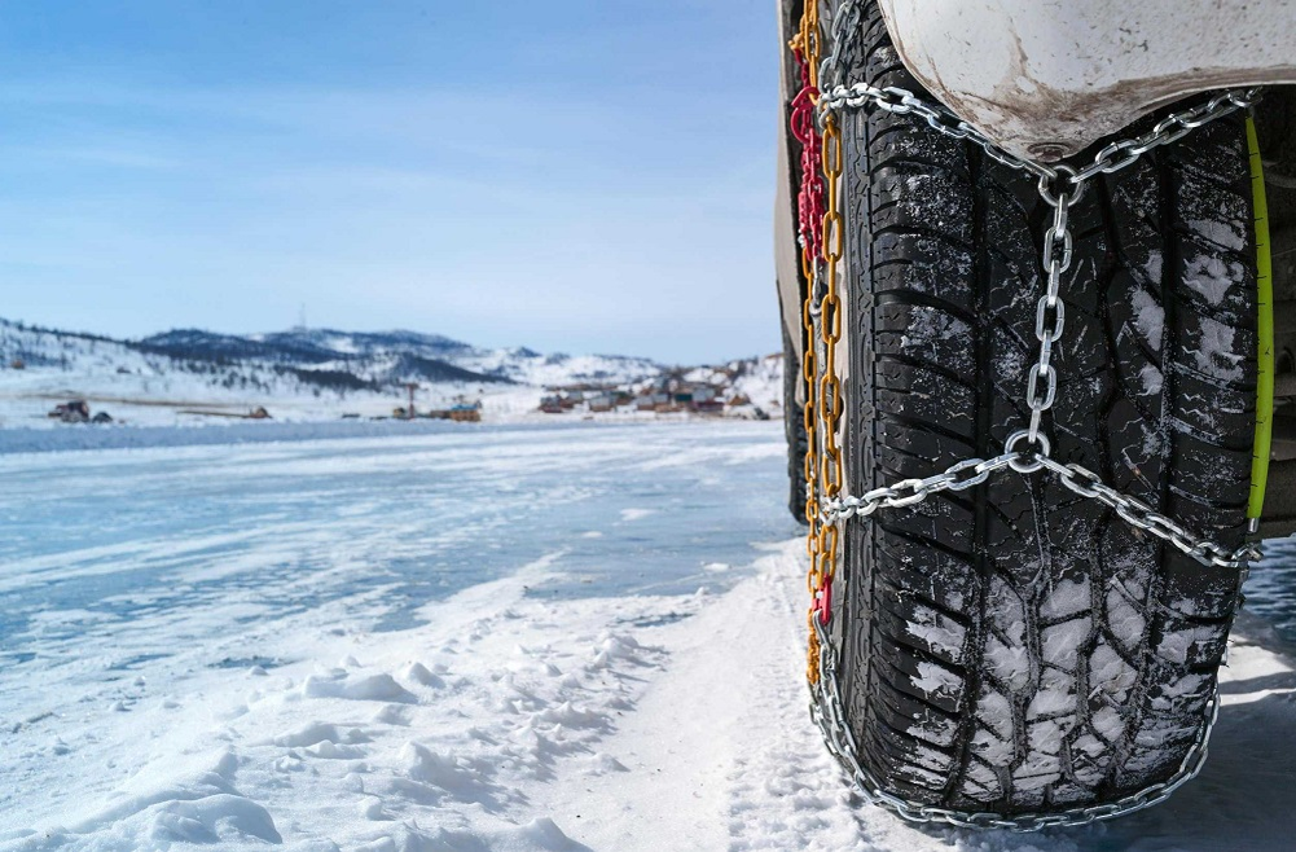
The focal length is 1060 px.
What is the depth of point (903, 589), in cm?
57.6
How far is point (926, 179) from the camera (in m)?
0.559
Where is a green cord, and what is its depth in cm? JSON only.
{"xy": [1262, 326], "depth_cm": 55.7}
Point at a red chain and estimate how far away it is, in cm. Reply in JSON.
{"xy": [809, 165], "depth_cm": 69.8}
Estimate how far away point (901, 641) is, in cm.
58.1
